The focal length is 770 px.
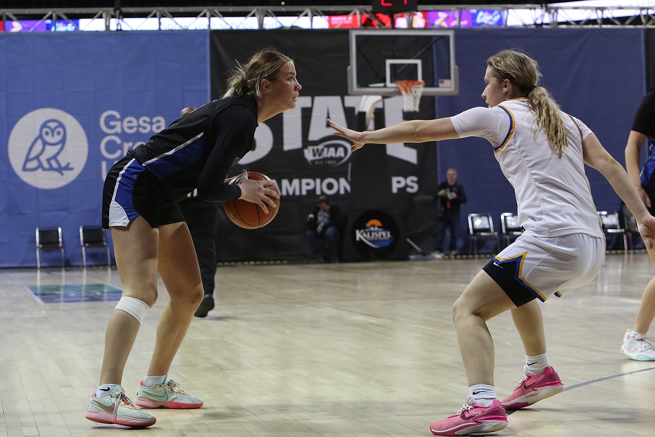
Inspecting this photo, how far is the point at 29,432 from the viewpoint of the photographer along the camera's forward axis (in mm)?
3371

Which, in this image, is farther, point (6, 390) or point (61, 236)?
point (61, 236)

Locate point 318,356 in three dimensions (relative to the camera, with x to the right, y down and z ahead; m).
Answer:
(-0.06, 0.94, 5.27)

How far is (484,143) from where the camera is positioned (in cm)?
1603

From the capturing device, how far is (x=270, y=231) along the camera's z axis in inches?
608

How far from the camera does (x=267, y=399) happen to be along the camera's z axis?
404 centimetres

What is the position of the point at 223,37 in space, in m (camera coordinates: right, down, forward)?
(-2.08, -3.60, 15.35)

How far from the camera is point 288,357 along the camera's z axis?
17.3ft

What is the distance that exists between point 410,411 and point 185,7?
12.6 meters

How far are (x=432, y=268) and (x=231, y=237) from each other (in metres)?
4.30

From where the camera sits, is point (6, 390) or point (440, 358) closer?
point (6, 390)

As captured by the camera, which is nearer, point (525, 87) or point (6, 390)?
point (525, 87)

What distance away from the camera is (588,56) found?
1650 centimetres

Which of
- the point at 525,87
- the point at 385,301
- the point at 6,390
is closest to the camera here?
the point at 525,87

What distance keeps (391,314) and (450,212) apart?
8443 millimetres

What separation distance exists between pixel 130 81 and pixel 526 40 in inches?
324

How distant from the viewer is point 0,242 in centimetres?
1485

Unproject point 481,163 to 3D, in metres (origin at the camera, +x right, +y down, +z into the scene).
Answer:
(3.23, -1.14, 16.17)

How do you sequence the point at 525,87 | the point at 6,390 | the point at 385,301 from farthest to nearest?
the point at 385,301 > the point at 6,390 > the point at 525,87

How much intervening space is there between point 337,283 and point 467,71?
283 inches

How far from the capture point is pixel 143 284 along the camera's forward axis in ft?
11.5

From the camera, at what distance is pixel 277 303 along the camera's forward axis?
8.65 m

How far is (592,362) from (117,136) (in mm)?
12071
